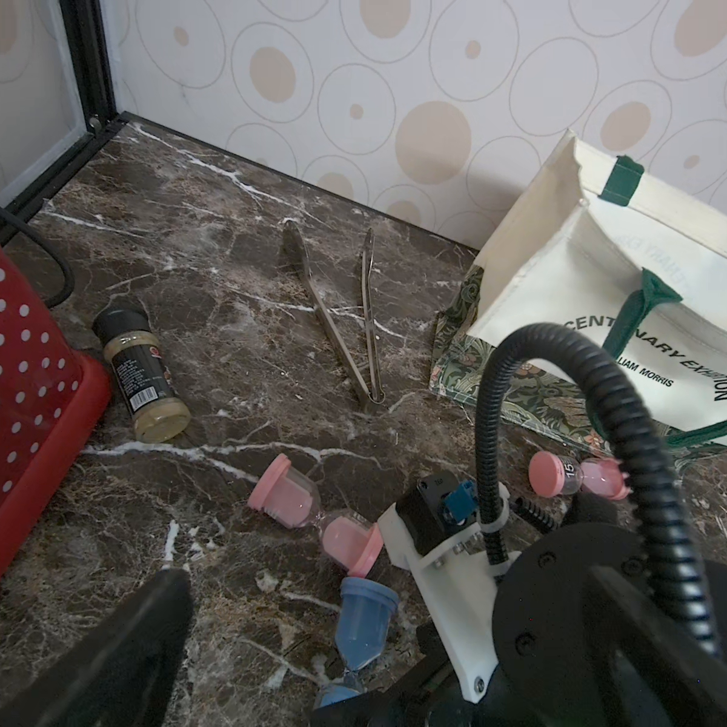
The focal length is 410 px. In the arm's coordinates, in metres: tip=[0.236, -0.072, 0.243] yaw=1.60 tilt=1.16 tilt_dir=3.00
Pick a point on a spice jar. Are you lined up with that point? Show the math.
Spice jar: at (140, 371)
Where the gripper would land if lowered vertically: (257, 662)
Gap right in the picture ≈ -0.122 m
Gap up in the picture ≈ 0.170 m
Picture right, in the arm's axes = (cos(yaw), sin(yaw)) = (cos(1.60), sin(1.60)) = (-0.029, 1.000)
Picture up, in the arm's axes = (-sin(yaw), cos(yaw)) = (-1.000, -0.029)
Move = gap right × picture right + gap up × picture up = -0.122 × (-0.029, 1.000) + 0.170 × (-1.000, -0.029) = (-0.166, -0.127) m
Target = tip + move = (0.236, -0.072) + (-0.166, -0.127) = (0.070, -0.199) m
Length of the move = √((-0.166)² + (-0.127)²) = 0.209 m
Lined up (within 0.02 m)? 0.209 ≥ 0.02, so no
